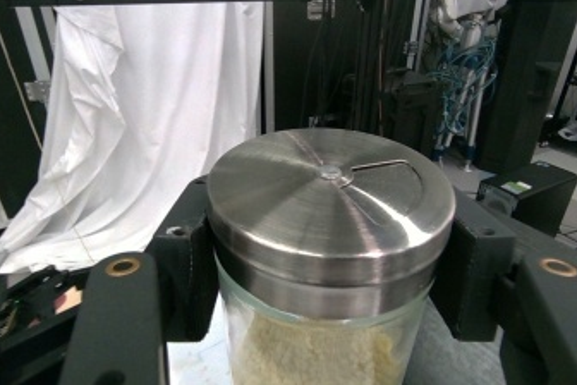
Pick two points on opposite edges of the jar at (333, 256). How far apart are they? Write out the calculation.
True size ≈ 4.2 cm
Edge pixels: (217, 256), (437, 256)
Size in pixels = 437 - 217 = 220 px
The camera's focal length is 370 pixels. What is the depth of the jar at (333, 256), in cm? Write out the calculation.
Depth = focal length × true size / size in pixels = 370 × 4.2 / 220 = 7.1 cm
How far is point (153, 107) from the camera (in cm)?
163.7
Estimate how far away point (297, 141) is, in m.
0.095
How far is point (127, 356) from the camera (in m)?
0.048
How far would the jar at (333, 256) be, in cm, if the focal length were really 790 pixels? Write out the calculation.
Depth = focal length × true size / size in pixels = 790 × 4.2 / 220 = 15.1 cm
